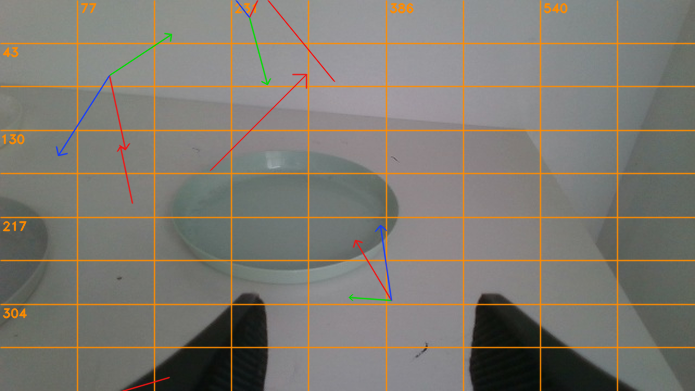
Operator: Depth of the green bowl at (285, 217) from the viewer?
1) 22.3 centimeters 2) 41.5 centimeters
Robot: 2
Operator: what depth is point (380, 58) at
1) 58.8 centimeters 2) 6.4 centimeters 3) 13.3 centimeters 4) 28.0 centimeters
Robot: 1
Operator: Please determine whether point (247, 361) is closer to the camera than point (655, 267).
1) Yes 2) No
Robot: 1
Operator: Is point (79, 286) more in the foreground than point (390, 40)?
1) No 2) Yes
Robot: 2
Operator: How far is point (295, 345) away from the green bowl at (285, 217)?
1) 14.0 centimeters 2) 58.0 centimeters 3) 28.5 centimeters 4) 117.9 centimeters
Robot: 1
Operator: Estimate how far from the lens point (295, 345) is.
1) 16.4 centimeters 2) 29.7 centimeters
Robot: 2
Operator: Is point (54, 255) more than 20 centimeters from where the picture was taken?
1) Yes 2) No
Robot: 1
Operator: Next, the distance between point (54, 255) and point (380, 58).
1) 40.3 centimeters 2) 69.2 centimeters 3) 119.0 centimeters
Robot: 1
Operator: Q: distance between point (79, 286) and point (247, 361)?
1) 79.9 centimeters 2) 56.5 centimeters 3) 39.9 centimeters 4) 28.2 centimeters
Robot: 4
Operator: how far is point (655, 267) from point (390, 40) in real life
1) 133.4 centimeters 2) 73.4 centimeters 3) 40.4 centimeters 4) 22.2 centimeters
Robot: 3
